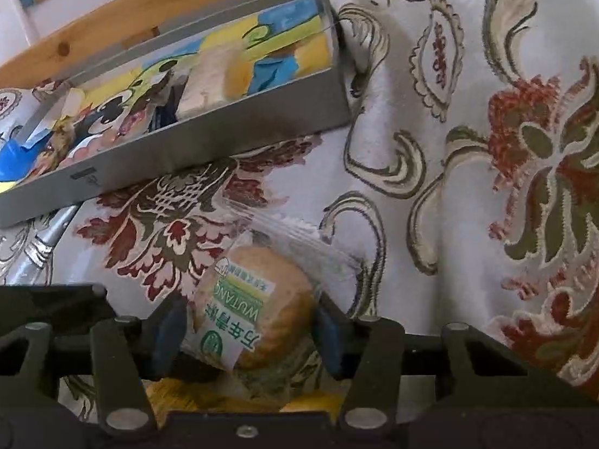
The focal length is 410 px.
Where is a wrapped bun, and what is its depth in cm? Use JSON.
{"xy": [260, 318], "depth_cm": 12.3}
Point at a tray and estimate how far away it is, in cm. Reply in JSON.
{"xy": [189, 145], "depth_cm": 24.6}
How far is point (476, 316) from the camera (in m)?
0.107
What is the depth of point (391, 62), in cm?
21.6
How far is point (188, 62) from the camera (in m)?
0.422
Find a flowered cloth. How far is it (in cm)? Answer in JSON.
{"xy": [515, 101], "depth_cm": 11.8}
